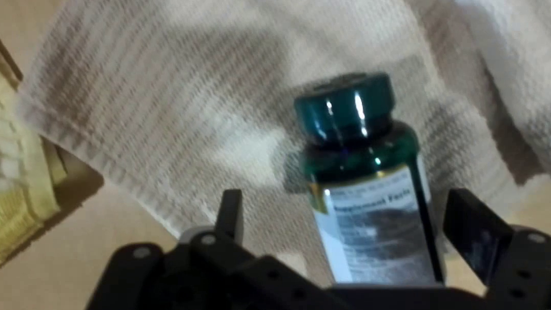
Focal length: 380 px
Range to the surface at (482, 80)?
About 16.8 cm
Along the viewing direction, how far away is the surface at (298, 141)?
About 18.7 cm
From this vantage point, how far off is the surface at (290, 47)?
About 17.6 cm
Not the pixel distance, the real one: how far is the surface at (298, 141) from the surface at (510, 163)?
About 9.8 cm
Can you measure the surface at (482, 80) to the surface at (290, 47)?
About 8.7 cm
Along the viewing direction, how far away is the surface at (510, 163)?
About 17.3 cm
